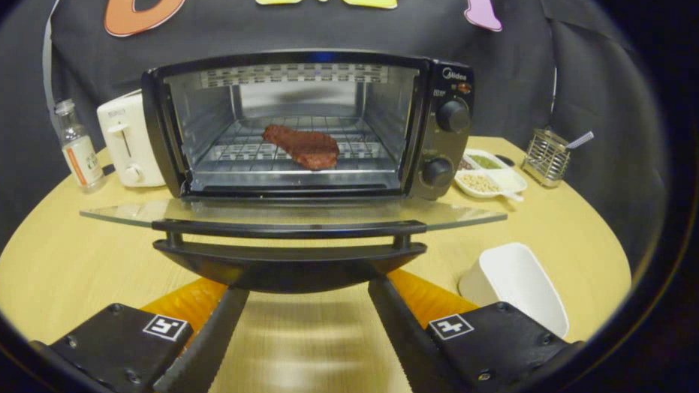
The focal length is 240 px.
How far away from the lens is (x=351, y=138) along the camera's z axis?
35.6 cm

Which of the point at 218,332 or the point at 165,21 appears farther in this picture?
the point at 165,21

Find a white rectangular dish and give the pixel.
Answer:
(518, 282)

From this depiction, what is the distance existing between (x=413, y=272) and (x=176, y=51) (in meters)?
0.670

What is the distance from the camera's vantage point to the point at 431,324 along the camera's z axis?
0.078m

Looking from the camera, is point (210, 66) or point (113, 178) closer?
point (210, 66)

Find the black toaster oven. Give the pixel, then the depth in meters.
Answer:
(304,124), 0.392 meters

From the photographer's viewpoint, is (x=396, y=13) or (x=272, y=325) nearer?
(x=272, y=325)

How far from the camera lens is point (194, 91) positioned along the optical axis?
218mm

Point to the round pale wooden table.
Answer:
[63, 261]

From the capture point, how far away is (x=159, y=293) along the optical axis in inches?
6.00

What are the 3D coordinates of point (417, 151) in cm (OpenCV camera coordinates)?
(7.3, -5.3, 24.5)

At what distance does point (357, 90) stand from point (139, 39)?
57.8 cm

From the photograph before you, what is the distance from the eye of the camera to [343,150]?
32.6 centimetres

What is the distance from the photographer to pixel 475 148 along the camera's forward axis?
50.2 centimetres

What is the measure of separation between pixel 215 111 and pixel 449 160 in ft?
1.059

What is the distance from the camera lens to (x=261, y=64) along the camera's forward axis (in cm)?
16.7

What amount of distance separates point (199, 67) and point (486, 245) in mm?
375

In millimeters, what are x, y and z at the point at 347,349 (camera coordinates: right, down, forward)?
(5, 136, 148)

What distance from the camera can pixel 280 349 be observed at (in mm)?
141
